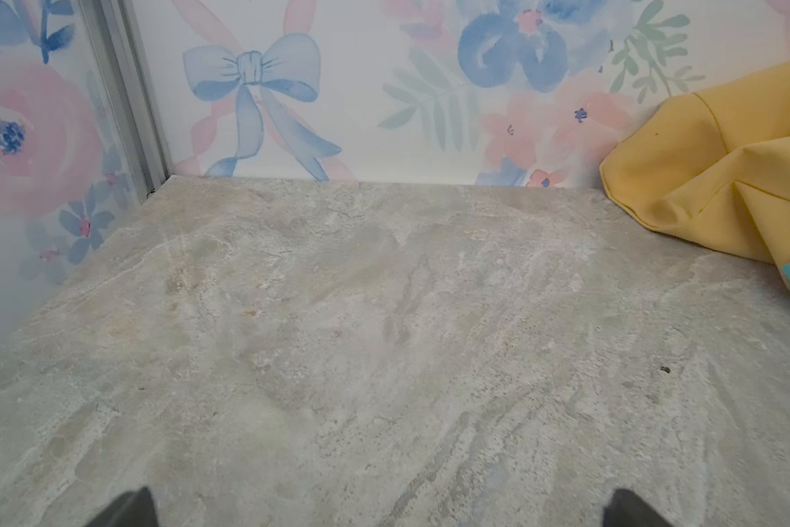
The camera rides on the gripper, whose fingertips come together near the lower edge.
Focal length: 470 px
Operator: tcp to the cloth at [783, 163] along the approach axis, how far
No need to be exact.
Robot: 10 inches
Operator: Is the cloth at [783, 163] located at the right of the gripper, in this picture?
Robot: yep
